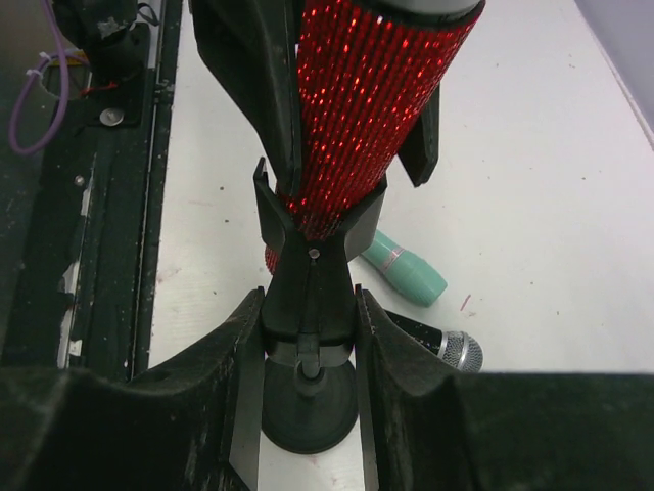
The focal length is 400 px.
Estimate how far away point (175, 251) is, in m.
0.465
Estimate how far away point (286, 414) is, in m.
0.391
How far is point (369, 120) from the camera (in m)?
0.103
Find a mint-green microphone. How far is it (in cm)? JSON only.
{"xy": [407, 271], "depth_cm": 43.6}
